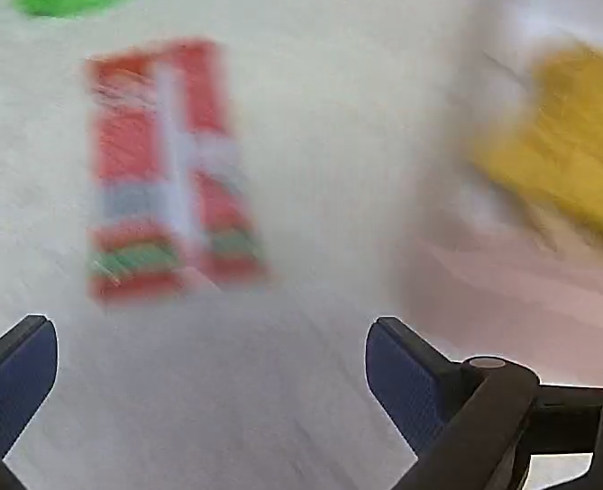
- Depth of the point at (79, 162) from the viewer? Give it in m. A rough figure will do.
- 0.28 m.
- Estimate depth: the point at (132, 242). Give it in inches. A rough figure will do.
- 10 in.
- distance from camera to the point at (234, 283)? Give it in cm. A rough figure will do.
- 25 cm.
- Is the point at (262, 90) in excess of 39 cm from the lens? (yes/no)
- No.
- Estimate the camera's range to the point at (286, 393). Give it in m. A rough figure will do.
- 0.23 m.
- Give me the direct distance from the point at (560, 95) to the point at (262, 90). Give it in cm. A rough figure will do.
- 14 cm.
